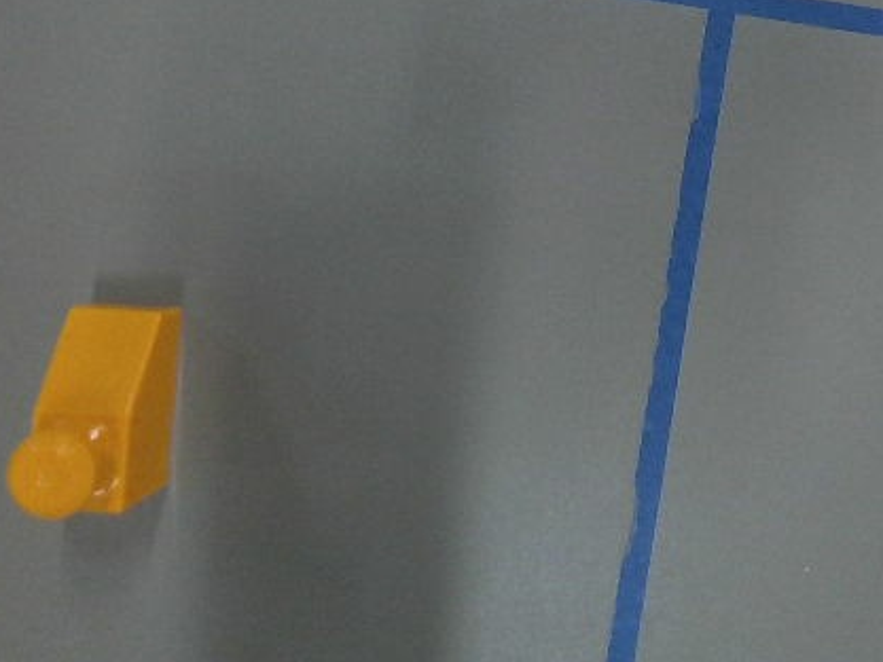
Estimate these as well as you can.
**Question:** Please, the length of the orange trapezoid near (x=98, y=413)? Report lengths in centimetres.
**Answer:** Maybe 6.6 centimetres.

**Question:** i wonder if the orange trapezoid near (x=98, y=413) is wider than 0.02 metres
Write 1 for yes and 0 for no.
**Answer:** 1

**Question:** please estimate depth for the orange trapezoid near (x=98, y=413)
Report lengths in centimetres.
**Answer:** Roughly 30.9 centimetres.

